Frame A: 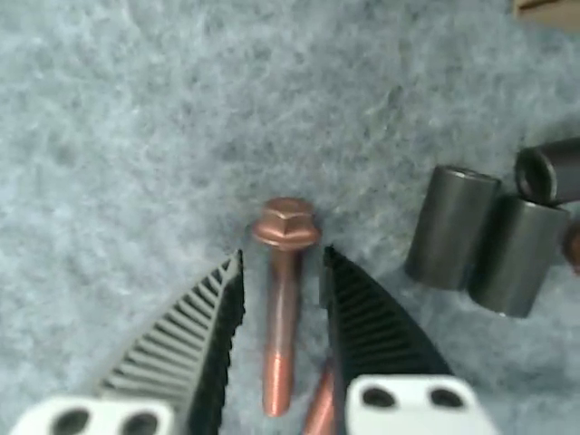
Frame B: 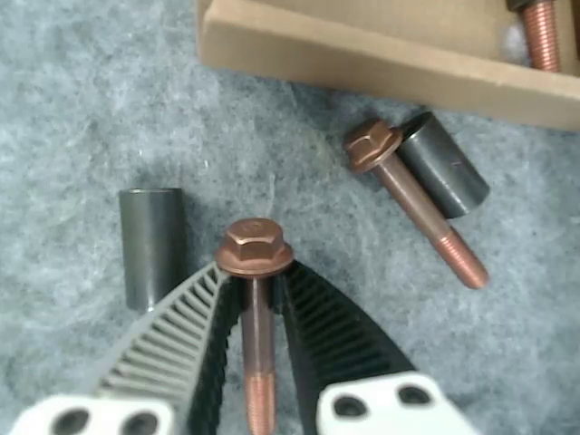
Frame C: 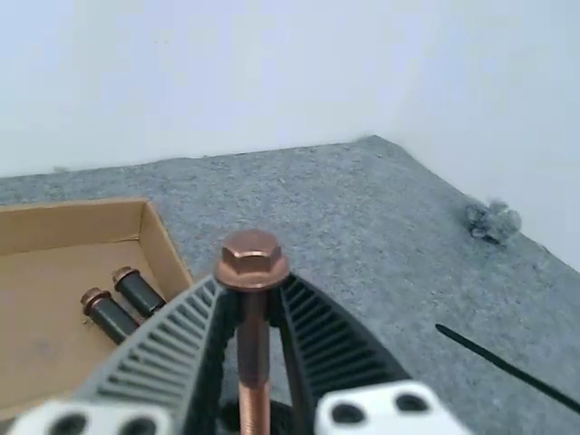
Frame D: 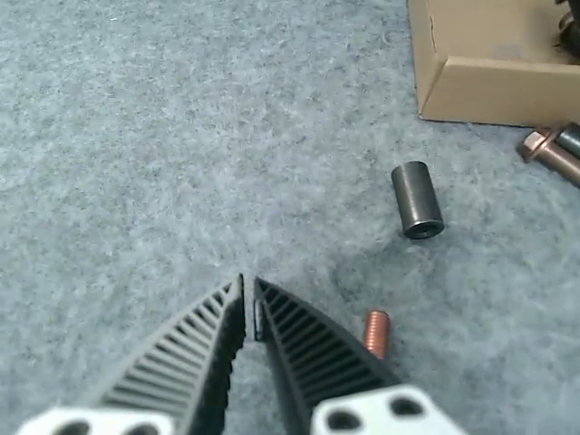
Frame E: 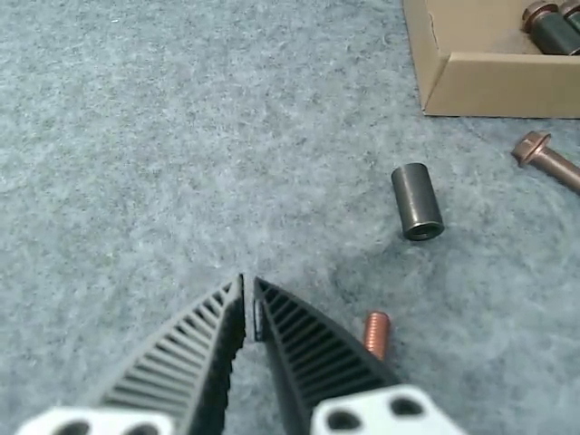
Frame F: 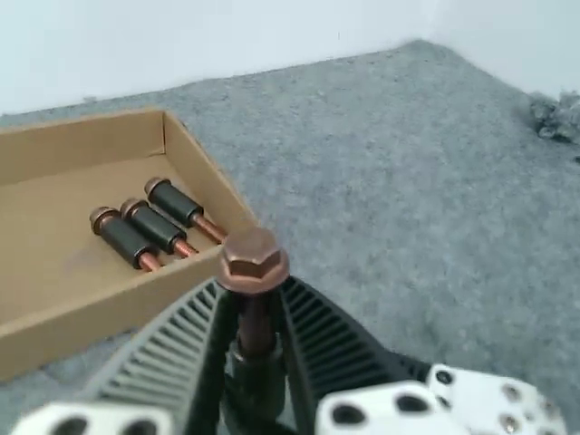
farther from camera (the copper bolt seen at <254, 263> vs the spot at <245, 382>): spot at <245, 382>
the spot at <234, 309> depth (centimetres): 12
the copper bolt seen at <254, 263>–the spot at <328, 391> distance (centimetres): 4
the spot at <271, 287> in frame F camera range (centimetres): 12
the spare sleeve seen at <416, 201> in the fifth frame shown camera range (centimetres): 17
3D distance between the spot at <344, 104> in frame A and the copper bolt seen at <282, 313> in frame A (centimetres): 6
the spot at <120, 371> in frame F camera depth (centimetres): 9
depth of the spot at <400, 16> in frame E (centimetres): 24
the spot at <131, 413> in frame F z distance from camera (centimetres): 7
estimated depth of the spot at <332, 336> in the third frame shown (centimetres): 10
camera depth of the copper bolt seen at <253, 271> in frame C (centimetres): 11
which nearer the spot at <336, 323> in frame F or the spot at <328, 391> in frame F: spot at <328, 391> in frame F
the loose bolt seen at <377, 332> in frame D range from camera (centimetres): 15
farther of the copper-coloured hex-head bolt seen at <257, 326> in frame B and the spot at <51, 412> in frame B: copper-coloured hex-head bolt seen at <257, 326> in frame B
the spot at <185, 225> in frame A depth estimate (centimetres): 12
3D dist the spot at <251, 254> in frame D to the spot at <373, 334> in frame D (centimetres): 6
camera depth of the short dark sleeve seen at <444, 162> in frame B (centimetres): 14
